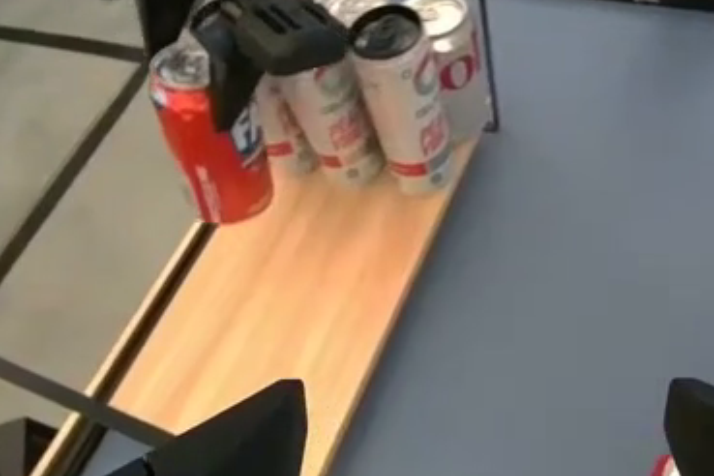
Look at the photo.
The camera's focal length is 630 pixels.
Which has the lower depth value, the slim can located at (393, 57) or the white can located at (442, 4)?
the slim can
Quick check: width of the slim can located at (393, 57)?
5cm
